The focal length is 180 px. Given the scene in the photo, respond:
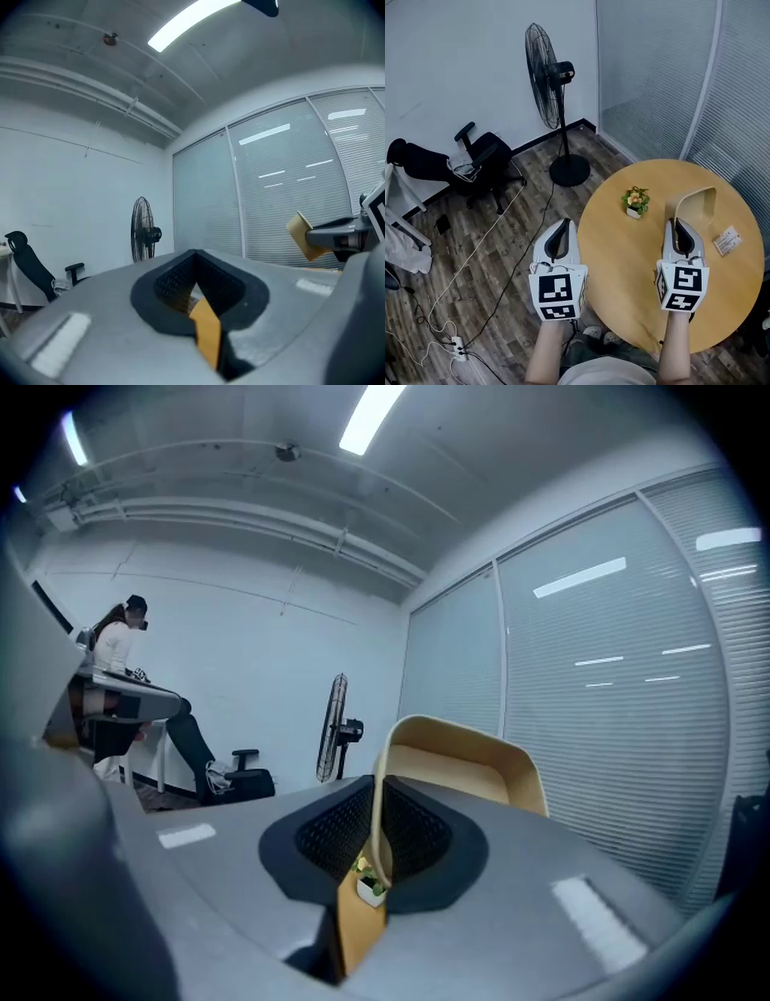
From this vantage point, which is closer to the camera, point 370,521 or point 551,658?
point 551,658

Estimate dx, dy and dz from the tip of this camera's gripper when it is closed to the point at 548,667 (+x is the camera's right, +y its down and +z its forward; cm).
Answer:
(77.5, -15.1, 56.4)

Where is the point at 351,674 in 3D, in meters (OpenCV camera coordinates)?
(-0.312, -0.152, 1.808)

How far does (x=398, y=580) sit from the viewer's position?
1.800 meters

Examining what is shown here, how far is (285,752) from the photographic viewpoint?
1498 millimetres

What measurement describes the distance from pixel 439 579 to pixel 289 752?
2.102 meters

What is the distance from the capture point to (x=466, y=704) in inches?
42.08

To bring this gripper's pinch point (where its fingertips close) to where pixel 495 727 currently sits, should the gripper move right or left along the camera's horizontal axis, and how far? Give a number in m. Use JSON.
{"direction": "right", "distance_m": 0.606}

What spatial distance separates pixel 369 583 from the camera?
6.469ft

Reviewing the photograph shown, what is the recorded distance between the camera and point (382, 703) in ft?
6.285

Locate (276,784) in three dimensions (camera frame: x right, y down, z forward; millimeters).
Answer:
(-983, 869, 1434)

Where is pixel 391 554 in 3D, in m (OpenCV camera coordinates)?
(0.081, -1.276, 1.489)

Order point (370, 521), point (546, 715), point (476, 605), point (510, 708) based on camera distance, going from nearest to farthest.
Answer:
point (546, 715) → point (510, 708) → point (476, 605) → point (370, 521)

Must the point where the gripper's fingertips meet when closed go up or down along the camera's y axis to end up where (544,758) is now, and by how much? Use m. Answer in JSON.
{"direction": "down", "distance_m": 0.252}

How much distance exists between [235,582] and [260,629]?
0.609 metres

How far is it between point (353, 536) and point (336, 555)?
0.269 meters

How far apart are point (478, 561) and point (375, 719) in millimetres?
1672

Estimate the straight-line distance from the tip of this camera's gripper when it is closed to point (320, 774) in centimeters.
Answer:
118.2

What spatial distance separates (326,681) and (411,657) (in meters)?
0.844

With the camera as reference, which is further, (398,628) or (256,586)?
(398,628)

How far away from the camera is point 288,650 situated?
156.6 cm

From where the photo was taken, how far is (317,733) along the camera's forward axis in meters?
1.633

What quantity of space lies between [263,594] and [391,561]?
4.224ft

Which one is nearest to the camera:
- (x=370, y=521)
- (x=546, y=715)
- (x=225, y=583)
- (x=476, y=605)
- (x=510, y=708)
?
(x=546, y=715)

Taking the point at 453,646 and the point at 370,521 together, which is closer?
the point at 453,646

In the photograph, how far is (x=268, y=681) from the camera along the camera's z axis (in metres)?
1.479

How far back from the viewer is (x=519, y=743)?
2.429 feet
